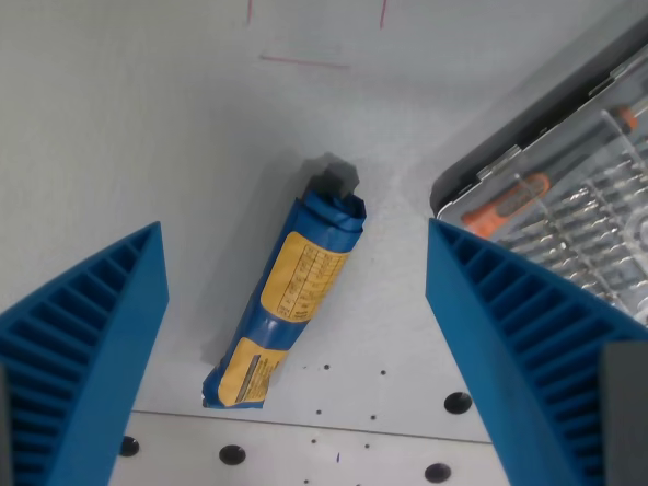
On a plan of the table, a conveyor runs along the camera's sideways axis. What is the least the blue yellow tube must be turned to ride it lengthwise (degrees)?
65
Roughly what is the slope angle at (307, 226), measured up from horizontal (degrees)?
37
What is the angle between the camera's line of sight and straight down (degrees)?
28
